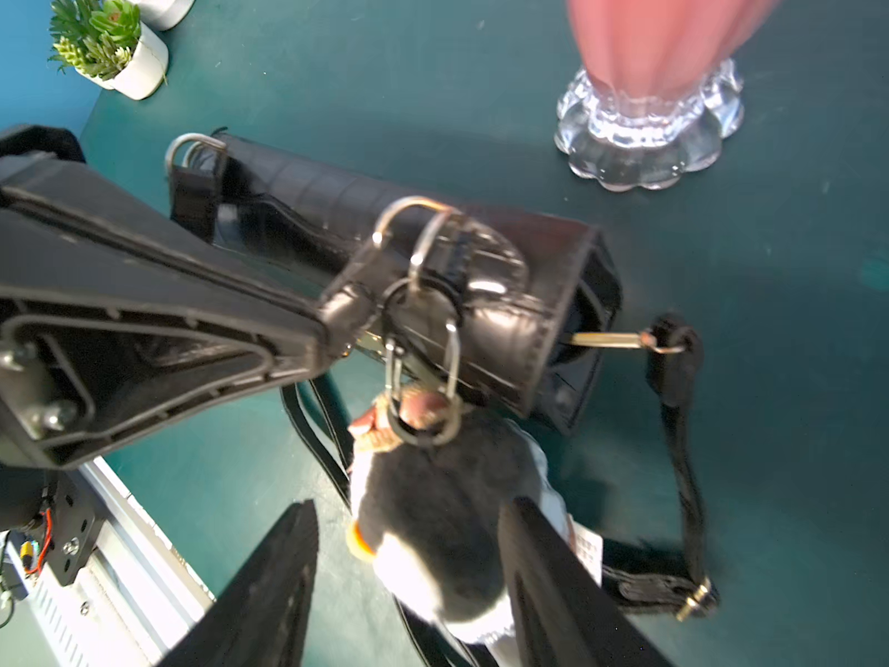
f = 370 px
Compared with the jaws, is the black glossy bag seen at x=329, y=190 on the left or the right?
Left.
Quick check: fingertips to the black glossy bag seen at x=329, y=190, along the approach axis, how far?
9.6 centimetres.
In which direction and by how much should the end effector translate sideways to align with the penguin decoration seen at x=439, y=503?
Right by 0.8 centimetres.
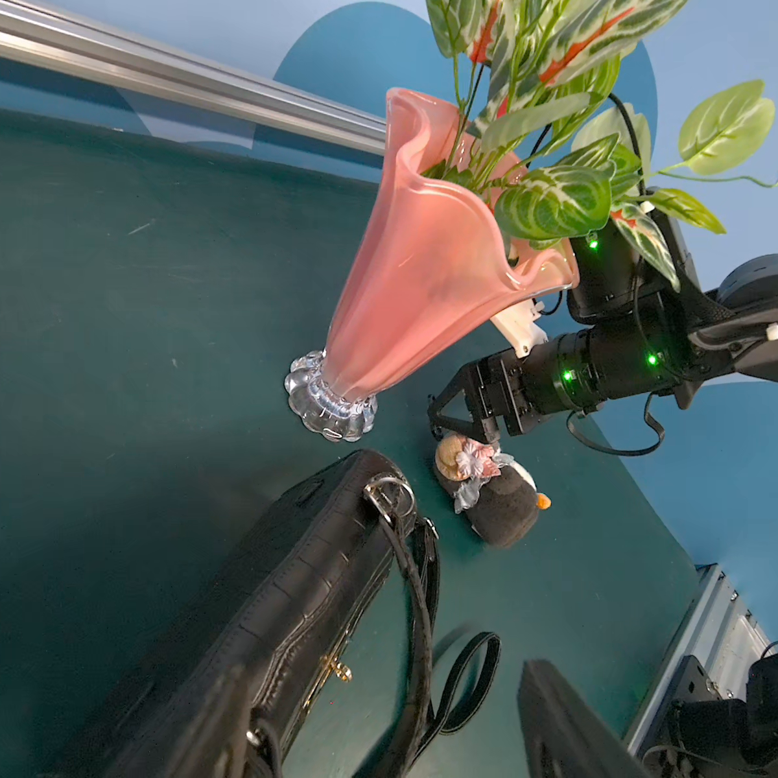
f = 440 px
Compared with the jaws, is the bag seen at x=305, y=592 on the left or the right?
Left.
Quick check: fingertips to the bag seen at x=305, y=592, along the approach axis, how far?
6.6 centimetres.
